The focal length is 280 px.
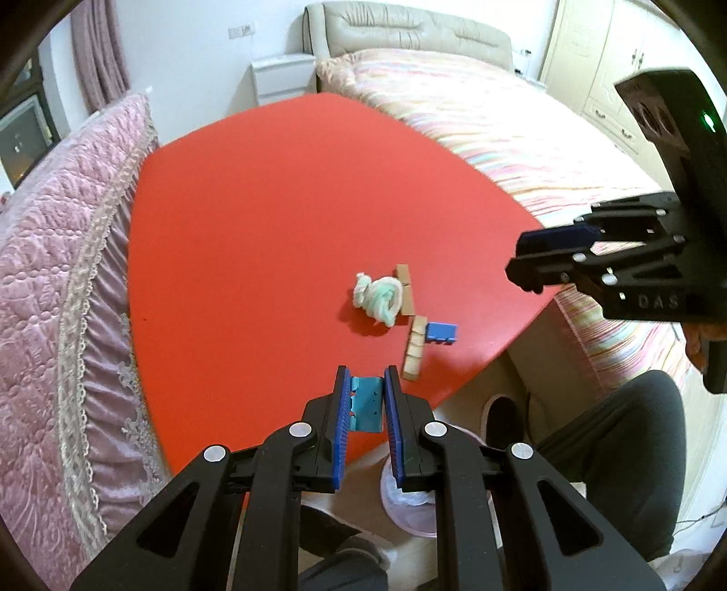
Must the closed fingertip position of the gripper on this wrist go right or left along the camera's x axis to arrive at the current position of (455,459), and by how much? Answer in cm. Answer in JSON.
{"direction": "right", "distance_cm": 2.4}

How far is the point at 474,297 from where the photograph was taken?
0.262 meters

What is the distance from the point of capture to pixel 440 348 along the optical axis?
9.20 inches

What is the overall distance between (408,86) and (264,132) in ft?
2.507

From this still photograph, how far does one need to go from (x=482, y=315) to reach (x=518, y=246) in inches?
4.02

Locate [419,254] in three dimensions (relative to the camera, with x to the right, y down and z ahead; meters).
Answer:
(0.055, -0.056, 0.286)

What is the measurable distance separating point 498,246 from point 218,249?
0.326 metres

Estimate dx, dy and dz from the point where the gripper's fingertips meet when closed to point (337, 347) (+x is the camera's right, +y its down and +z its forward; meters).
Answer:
(-0.024, -0.002, 0.100)

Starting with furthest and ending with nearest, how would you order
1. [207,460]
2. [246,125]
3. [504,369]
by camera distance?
[504,369] > [246,125] > [207,460]

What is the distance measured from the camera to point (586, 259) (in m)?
0.104

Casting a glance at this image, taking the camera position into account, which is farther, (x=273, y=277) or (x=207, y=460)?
(x=273, y=277)

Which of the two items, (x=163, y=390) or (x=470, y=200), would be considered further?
(x=470, y=200)

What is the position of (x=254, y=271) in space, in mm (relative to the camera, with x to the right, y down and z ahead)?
(-114, -37, 266)

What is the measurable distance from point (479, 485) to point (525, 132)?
1021 mm

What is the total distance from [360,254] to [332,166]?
0.181 meters

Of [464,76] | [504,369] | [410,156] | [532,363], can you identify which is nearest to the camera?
[410,156]

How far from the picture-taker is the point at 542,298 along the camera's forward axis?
26.6 cm

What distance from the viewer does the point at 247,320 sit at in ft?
0.781

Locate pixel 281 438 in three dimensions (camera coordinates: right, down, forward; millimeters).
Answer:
(-25, 38, 72)

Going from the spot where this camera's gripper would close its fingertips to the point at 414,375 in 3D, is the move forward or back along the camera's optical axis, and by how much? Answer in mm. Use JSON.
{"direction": "forward", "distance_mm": 86}

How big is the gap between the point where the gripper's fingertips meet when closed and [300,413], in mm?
98

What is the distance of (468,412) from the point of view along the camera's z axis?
647 mm

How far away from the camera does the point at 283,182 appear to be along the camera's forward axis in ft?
1.137

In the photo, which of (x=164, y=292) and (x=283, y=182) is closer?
(x=164, y=292)

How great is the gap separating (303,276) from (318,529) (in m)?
0.533

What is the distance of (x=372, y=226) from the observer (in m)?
0.305

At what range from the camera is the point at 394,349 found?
0.758 ft
